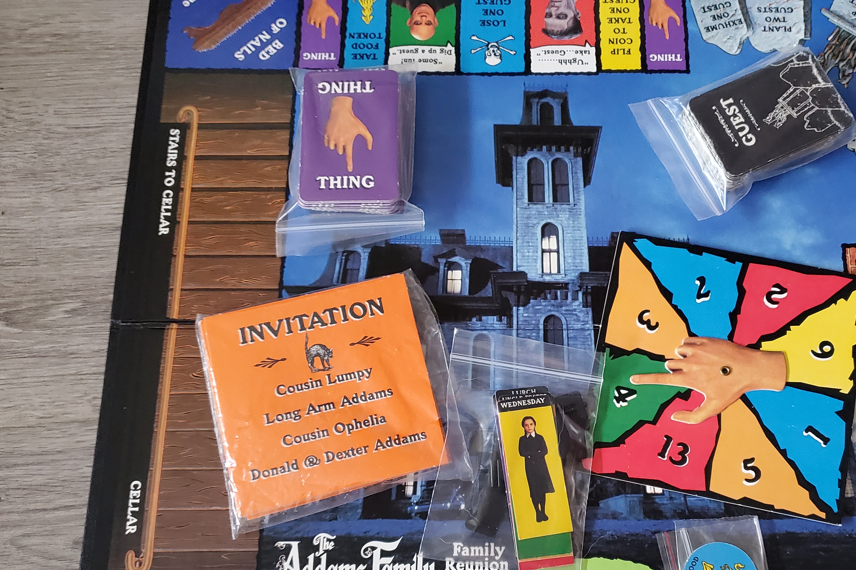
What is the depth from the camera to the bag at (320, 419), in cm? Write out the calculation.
Edge pixels: (214, 428), (448, 375)
Actual span across the line of sight ≈ 11.7 cm
Span in the image = √((448 - 214)² + (428 - 375)²) = 240 px
Focal length ≈ 910 px
Depth = focal length · actual span / span in the image = 910 · 11.7 / 240 = 44.4 cm
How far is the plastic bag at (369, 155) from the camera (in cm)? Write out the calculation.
Edge pixels: (346, 69), (346, 246)
Actual span across the line of sight ≈ 9.2 cm
Span in the image = 246 - 69 = 177 px
Depth = focal length · actual span / span in the image = 910 · 9.2 / 177 = 47.3 cm
